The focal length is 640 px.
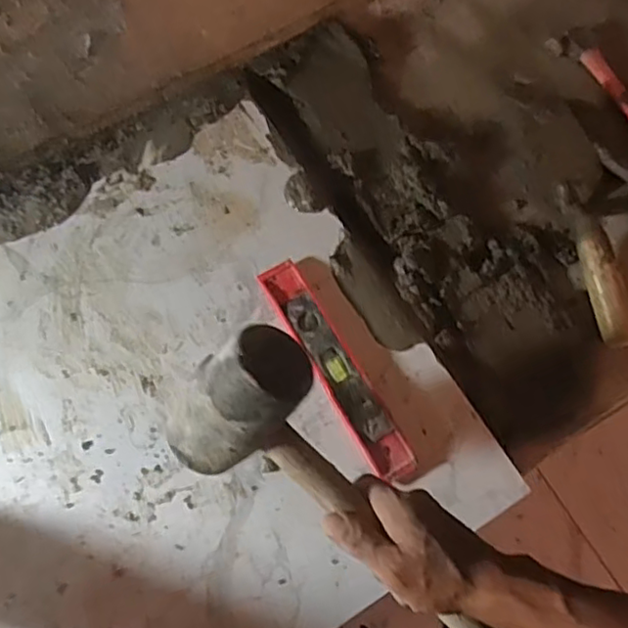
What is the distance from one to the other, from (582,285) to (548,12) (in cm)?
35.2

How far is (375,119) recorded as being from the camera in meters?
0.674

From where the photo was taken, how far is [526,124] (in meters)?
0.678

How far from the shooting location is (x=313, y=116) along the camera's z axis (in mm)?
680

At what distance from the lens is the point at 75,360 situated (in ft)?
1.917

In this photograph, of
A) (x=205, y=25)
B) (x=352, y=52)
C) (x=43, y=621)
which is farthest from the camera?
(x=352, y=52)

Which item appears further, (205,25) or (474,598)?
(205,25)

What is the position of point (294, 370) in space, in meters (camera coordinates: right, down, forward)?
(-0.013, 0.038, 0.431)

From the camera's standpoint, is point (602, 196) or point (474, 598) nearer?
point (474, 598)

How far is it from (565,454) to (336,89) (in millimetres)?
894

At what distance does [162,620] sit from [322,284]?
0.322 meters

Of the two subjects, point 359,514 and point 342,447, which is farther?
point 342,447

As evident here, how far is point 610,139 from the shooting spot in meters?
0.691

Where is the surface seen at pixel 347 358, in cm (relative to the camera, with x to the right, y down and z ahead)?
(3.1, 4.1, 57.9)

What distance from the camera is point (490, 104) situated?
70.5 centimetres

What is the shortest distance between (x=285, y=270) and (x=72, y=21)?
28.2cm

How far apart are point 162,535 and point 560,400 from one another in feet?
1.264

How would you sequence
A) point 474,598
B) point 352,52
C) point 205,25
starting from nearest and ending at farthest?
point 474,598, point 205,25, point 352,52

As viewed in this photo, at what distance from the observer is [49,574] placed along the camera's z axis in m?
0.522

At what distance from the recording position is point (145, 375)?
583mm

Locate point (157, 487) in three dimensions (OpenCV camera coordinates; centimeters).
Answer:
(-13.5, 15.1, 55.2)

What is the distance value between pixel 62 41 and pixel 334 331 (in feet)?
1.141

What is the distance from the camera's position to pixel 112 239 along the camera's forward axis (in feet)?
2.056
